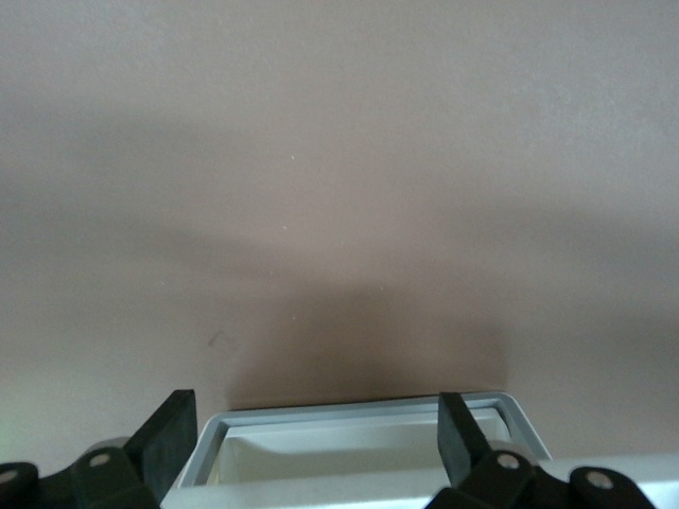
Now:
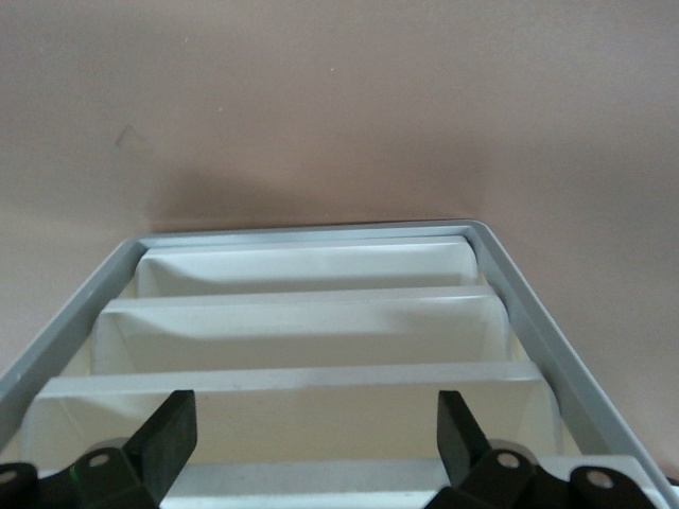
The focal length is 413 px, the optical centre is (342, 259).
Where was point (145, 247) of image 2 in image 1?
[227, 426]
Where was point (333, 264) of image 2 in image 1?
[386, 436]
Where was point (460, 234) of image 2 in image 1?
[492, 406]
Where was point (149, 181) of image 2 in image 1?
[232, 370]
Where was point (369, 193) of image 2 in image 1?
[413, 374]
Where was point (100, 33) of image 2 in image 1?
[208, 271]
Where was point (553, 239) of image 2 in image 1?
[573, 403]
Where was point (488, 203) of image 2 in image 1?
[513, 377]
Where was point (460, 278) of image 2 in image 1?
hidden
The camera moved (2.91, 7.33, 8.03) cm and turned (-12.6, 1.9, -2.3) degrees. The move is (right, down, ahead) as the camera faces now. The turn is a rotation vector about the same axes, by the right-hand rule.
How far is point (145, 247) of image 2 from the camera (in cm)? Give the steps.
Match in image 1: (227, 426)
Lens distortion: small
With the camera's turn undone = (227, 426) rotated by (12.6, -1.9, 2.3) degrees = (215, 324)
Parallax in y = 324 - 247 = 77 px
Pixels from centre = 324 - 259 = 65 px
Depth = (focal length · move down - pixels from centre · move ahead) / parallax = (413 · 7.33 - 65 · 8.03) / 77 = (3027.29 - 521.95) / 77 = 2505.34 / 77 = 32.5 cm
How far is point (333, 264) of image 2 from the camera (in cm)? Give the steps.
Match in image 1: (386, 436)
Lens distortion: small
With the camera's turn undone = (386, 436) rotated by (12.6, -1.9, 2.3) degrees = (365, 337)
Parallax in y = 337 - 264 = 73 px
Pixels from centre = 337 - 259 = 78 px
Depth = (focal length · move down - pixels from centre · move ahead) / parallax = (413 · 7.33 - 78 · 8.03) / 73 = (3027.29 - 626.34) / 73 = 2400.95 / 73 = 32.9 cm
